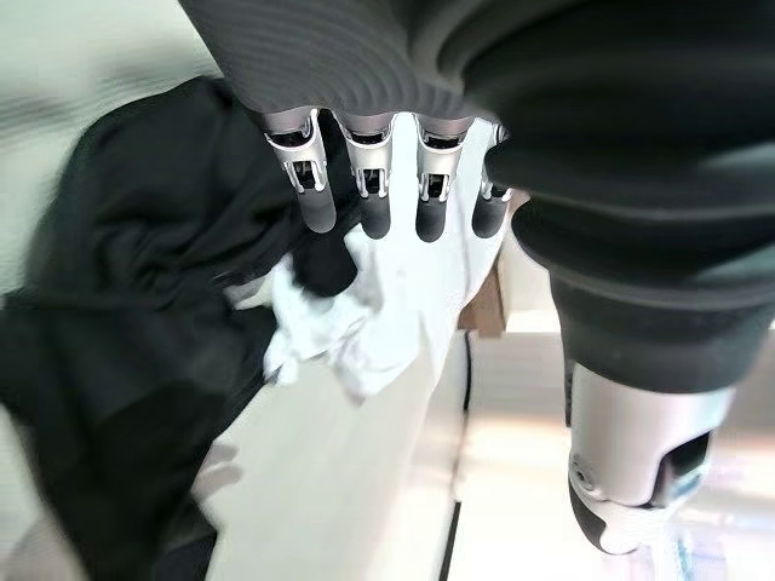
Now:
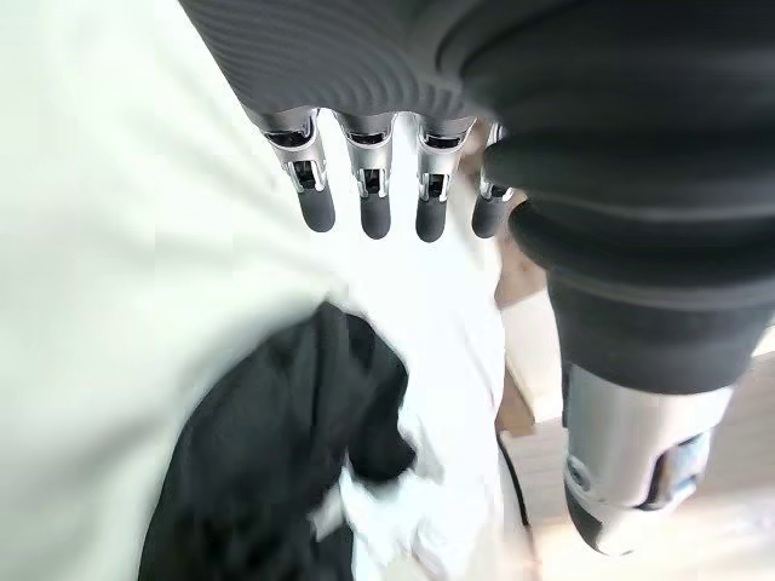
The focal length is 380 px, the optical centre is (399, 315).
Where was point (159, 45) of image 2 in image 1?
out of view
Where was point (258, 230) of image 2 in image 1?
out of view
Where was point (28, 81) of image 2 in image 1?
out of view
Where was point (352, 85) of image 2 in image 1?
on the gripper
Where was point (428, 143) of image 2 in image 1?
on the gripper
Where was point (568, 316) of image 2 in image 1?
on the gripper
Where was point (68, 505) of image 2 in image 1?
out of view
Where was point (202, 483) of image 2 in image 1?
[108, 198]
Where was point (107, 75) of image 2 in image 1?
out of view
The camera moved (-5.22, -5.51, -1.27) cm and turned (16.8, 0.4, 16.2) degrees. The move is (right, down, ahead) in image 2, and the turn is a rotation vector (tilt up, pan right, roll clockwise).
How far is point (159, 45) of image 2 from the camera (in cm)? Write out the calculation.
Same point in image 1: out of view, so can't triangulate
Estimated depth ≈ 35.7 cm
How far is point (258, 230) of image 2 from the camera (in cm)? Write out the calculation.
Same point in image 1: out of view, so can't triangulate
Estimated depth ≈ 37.6 cm
